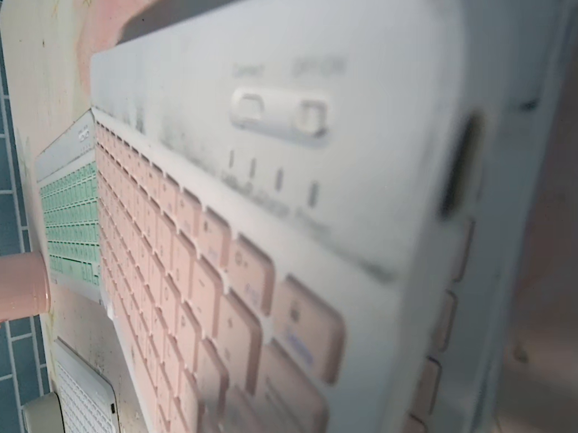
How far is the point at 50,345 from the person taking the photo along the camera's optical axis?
0.521 metres

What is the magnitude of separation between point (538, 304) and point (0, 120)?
0.755 m

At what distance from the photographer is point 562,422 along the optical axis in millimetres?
92

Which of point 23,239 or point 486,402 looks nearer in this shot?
point 486,402

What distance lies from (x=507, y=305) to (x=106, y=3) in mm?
271

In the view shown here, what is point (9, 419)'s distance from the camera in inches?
22.72

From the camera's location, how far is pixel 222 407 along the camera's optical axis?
0.285ft

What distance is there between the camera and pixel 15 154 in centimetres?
59.4

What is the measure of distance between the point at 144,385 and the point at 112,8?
0.219 metres

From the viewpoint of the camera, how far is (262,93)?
0.216 ft

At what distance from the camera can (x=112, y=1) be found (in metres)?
0.234

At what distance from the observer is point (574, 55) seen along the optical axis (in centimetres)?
8.8

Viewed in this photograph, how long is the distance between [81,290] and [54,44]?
226 millimetres

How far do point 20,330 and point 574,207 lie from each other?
0.768m

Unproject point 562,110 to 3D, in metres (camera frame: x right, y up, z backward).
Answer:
(0.054, 0.020, -0.089)

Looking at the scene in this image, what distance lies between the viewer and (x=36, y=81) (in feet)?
1.311

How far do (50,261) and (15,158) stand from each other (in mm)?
276

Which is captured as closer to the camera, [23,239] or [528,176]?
[528,176]

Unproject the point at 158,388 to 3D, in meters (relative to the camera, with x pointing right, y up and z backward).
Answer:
(-0.046, -0.058, -0.124)

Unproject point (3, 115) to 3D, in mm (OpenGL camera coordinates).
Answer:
(-493, 165, -582)
